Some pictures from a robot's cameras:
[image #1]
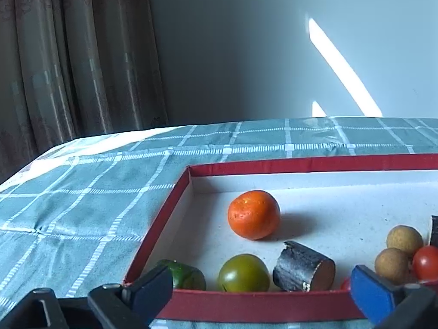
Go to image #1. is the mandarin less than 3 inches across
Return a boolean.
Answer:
true
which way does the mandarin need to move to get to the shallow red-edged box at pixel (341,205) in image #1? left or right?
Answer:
right
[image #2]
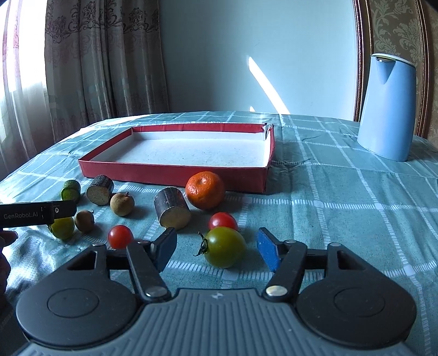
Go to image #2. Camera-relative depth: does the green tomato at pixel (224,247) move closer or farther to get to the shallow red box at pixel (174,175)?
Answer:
farther
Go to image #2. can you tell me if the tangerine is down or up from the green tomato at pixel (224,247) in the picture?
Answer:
up
